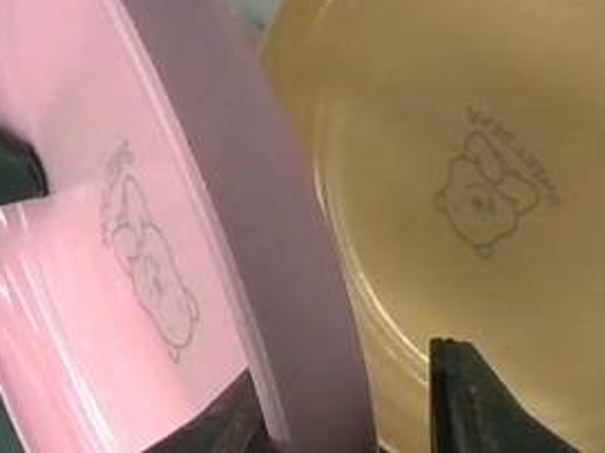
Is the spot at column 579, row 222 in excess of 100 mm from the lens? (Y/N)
Y.
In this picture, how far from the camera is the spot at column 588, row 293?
Roughly 272 mm.
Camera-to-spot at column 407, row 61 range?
Roughly 309 mm.
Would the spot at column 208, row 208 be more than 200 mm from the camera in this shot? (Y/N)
N.
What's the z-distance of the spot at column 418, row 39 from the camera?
Roughly 302 mm.
